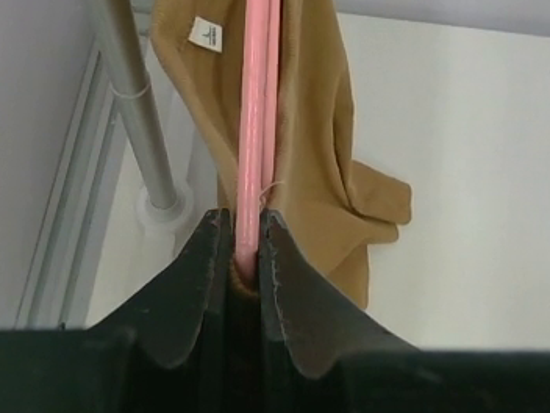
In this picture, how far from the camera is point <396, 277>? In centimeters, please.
58.1 cm
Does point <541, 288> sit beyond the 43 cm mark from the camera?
Yes
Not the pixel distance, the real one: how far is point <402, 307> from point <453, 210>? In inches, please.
4.3 in
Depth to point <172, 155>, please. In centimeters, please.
59.5 cm
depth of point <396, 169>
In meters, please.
0.615 m
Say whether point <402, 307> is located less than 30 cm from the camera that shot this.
No
